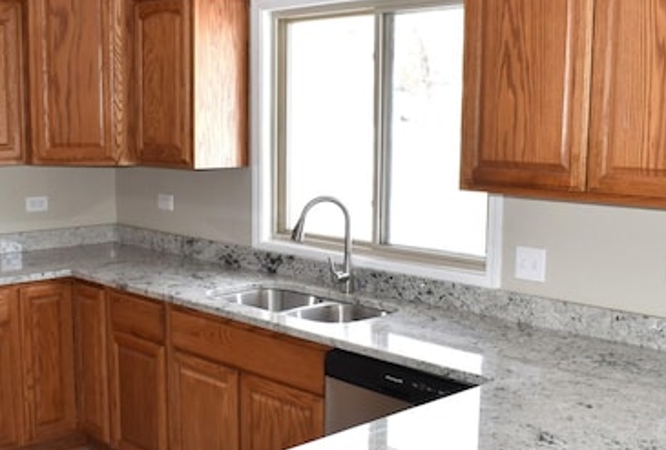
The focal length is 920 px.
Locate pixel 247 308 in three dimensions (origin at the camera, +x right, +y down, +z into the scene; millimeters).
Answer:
(-321, 313, 3413)

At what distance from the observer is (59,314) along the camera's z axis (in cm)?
421

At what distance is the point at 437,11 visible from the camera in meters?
3.56

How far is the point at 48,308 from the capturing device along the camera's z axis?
13.7 ft

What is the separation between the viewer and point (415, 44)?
3.67 metres

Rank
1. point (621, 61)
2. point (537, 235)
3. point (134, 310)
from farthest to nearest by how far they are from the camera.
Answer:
point (134, 310) → point (537, 235) → point (621, 61)

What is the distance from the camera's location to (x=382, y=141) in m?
3.79

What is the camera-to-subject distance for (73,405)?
4.28 m

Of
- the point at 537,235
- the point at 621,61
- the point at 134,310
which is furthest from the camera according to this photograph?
the point at 134,310

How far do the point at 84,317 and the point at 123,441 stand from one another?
0.60 meters

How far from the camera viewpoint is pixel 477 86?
2834 mm

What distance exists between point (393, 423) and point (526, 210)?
1.27 m

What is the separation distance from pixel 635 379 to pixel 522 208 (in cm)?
83

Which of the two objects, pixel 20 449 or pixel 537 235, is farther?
pixel 20 449

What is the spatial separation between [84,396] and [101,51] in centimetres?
161

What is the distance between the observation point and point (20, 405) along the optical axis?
4.10 metres

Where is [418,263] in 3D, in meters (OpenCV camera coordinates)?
(0.33, 0.15, 3.62)

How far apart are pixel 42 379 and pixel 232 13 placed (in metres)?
1.88

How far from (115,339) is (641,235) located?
2271 mm

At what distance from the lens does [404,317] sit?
10.9 feet

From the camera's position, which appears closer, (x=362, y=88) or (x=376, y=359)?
(x=376, y=359)

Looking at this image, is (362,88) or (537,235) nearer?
(537,235)

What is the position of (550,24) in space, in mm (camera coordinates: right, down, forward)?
(606, -561, 2646)
